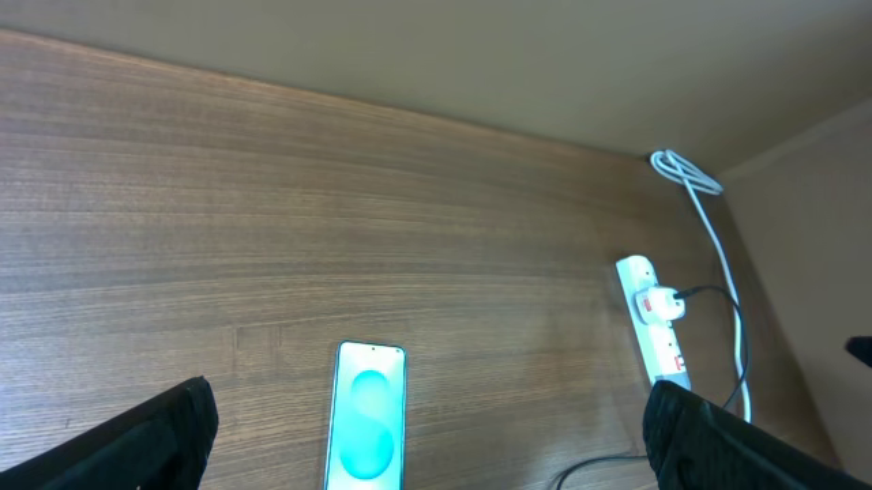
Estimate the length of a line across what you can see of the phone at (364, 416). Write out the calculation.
Real size ≈ 6.8 cm
Opposite edges: (331, 415), (403, 418)
Apparent size = √((403 − 331)² + (418 − 415)²) = 72 px
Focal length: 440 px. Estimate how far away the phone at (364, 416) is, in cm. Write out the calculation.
Depth = focal length × real size / apparent size = 440 × 6.8 / 72 = 41.6 cm
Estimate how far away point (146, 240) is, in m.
0.38
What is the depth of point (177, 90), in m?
0.45
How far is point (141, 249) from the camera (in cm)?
37.9
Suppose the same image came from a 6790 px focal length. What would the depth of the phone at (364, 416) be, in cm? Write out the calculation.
Depth = focal length × real size / apparent size = 6790 × 6.8 / 72 = 641.3 cm
